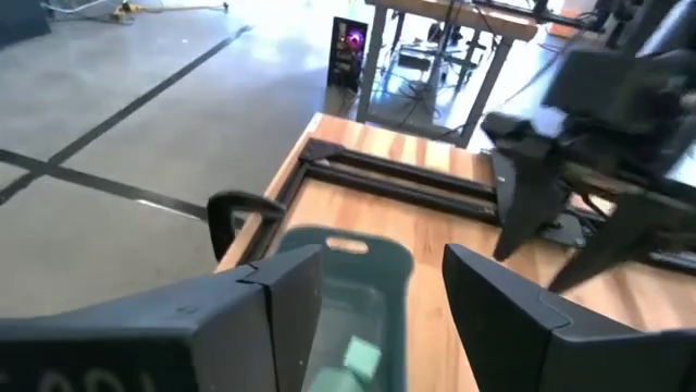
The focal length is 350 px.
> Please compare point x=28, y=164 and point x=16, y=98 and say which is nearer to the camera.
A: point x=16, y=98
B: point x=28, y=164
B
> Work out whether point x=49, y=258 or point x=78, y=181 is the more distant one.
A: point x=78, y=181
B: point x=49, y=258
A
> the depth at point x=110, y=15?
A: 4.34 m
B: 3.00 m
B
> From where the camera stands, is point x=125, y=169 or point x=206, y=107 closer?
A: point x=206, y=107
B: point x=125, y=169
B
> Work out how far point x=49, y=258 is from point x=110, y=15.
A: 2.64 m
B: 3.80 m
A
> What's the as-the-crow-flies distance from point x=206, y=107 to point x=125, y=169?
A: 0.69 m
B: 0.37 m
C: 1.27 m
A
